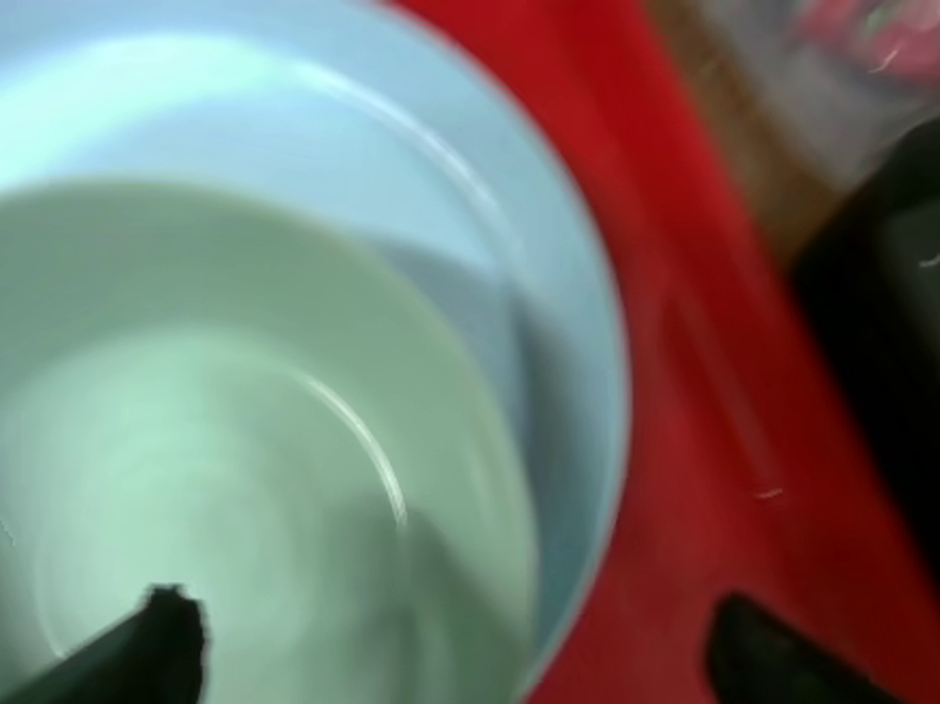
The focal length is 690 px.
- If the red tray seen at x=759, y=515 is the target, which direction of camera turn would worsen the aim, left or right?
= left
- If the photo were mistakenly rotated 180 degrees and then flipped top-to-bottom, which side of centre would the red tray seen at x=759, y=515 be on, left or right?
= left
